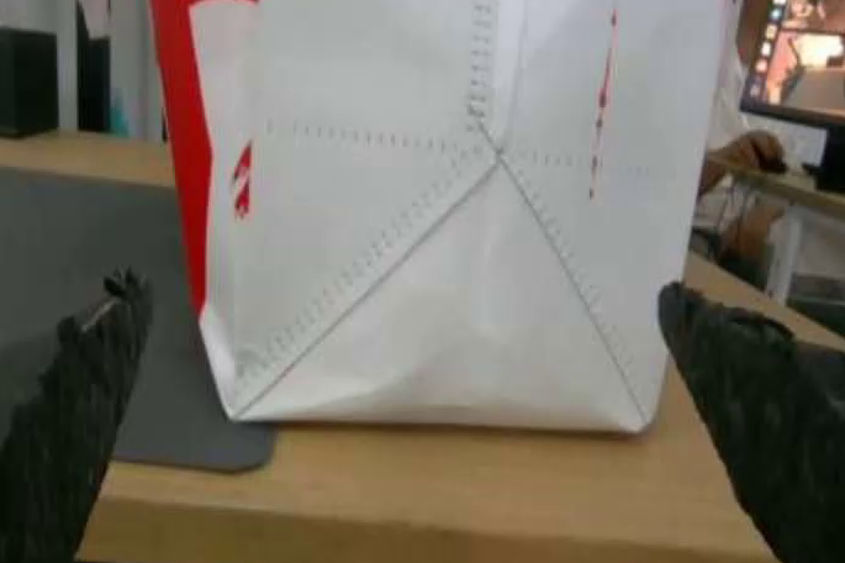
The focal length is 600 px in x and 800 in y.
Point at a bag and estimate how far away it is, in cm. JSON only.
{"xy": [441, 58], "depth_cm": 22.9}
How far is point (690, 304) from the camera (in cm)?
11.2
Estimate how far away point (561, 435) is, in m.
0.268
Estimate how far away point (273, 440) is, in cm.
24.1
